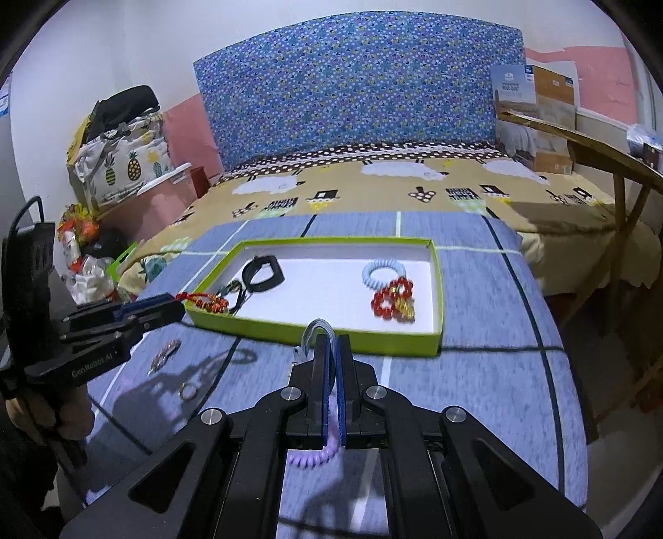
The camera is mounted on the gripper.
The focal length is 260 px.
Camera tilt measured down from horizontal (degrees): 35°
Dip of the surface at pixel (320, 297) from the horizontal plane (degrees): 1°
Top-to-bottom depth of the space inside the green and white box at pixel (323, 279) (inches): 1.2 inches
